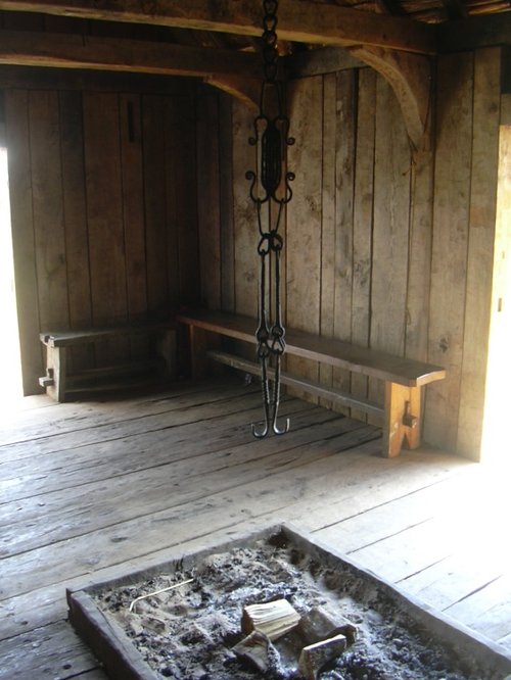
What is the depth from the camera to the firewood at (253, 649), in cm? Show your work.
Opposite edges: (234, 645), (268, 668)
Actual size across the line of sight: about 12.6 cm
Size in the image = sqrt((268 - 234)^2 + (668 - 645)^2) = 41 px
Focal length: about 750 px
Distance from the camera = focal length * actual size / size in the image = 750 * 12.6 / 41 = 230.5 cm
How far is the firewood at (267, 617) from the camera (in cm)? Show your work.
Opposite edges: (241, 626), (300, 615)
Actual size across the line of sight: about 19.5 cm
Size in the image = sqrt((300 - 241)^2 + (626 - 615)^2) = 60 px
Distance from the camera = focal length * actual size / size in the image = 750 * 19.5 / 60 = 243.8 cm
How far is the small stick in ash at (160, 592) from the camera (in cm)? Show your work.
Opposite edges: (128, 609), (192, 577)
Actual size across the line of sight: about 25.6 cm
Size in the image = sqrt((192 - 128)^2 + (609 - 577)^2) = 72 px
Distance from the camera = focal length * actual size / size in the image = 750 * 25.6 / 72 = 266.7 cm
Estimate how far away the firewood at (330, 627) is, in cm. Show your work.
Opposite edges: (298, 627), (355, 626)
Actual size across the line of sight: about 18.0 cm
Size in the image = sqrt((355 - 298)^2 + (627 - 626)^2) = 57 px
Distance from the camera = focal length * actual size / size in the image = 750 * 18.0 / 57 = 236.8 cm
